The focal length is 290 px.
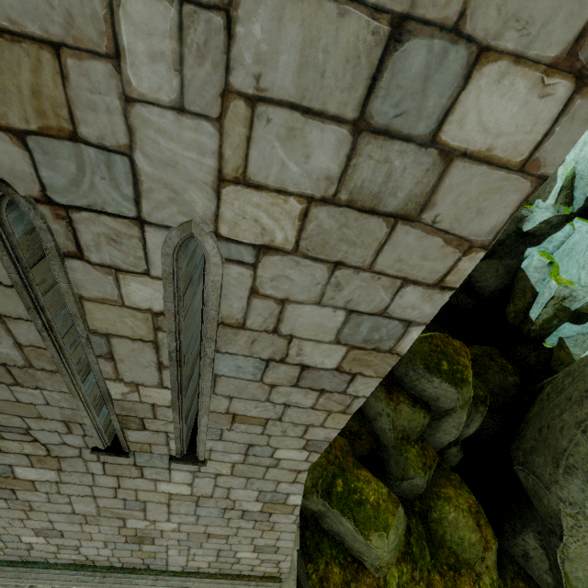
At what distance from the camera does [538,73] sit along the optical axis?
1128mm

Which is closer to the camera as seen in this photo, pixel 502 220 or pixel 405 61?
pixel 405 61

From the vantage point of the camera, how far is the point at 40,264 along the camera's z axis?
197 centimetres

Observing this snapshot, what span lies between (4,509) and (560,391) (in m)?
13.3

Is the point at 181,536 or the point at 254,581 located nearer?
the point at 181,536

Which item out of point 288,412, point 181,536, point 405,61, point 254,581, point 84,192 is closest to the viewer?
point 405,61

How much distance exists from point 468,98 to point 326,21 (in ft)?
2.06

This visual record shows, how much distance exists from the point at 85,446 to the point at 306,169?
447 centimetres

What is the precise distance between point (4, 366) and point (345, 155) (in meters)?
3.32

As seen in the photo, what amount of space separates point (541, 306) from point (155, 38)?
1532cm

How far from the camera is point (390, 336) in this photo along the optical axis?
2.18 meters

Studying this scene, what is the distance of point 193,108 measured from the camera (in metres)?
1.24

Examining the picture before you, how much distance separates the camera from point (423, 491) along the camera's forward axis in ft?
29.3

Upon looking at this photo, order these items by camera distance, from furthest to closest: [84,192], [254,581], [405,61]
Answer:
[254,581]
[84,192]
[405,61]

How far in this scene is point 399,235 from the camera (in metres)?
1.61

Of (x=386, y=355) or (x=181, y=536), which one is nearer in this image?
(x=386, y=355)

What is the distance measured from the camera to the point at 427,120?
1233 millimetres

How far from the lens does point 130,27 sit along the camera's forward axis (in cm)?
107

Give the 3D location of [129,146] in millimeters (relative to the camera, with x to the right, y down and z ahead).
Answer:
(-757, -677, 1350)

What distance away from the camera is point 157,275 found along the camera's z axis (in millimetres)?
1835

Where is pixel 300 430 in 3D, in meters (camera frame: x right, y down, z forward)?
(0.08, 1.52, 3.28)

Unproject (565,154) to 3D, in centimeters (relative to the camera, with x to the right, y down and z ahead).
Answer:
(121, -62, 131)

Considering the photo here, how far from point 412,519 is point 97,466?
27.3 feet
